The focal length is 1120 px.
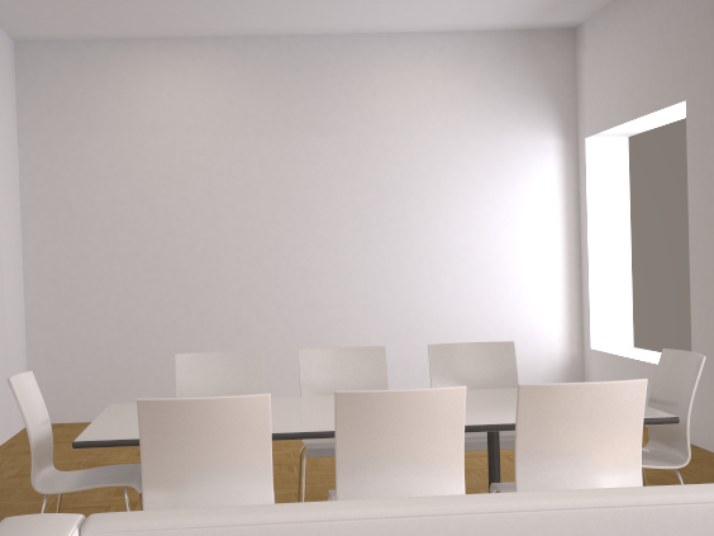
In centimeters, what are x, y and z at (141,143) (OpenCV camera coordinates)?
(-198, -114, 1024)

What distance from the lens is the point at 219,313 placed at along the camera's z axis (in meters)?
10.3

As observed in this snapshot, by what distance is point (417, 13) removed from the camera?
971 cm

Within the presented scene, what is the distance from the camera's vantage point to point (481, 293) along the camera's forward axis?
1057cm

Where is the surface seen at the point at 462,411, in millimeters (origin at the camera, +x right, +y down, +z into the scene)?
(380, 516, 4059)

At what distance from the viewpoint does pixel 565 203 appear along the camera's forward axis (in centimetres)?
1065

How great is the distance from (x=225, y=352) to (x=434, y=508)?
12.2 ft

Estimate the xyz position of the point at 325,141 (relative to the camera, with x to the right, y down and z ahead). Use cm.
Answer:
(-29, -117, 1042)

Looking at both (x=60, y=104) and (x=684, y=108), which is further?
(x=60, y=104)

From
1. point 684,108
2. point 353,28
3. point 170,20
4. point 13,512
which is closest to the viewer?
point 13,512

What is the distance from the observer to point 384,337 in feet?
34.4

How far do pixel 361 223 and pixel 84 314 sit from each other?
269cm

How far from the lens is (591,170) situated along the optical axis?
34.3ft

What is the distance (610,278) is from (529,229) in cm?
86

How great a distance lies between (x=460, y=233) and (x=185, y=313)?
2.66 metres

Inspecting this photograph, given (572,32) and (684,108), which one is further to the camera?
(572,32)

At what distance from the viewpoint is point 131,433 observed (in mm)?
4462

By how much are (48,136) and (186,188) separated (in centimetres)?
134

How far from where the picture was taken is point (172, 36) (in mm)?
10205

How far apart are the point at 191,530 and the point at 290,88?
8379mm

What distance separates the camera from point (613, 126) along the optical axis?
967 cm

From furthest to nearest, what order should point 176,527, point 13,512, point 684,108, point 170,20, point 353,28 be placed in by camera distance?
point 353,28, point 170,20, point 684,108, point 13,512, point 176,527

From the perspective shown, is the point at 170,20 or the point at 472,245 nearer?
the point at 170,20
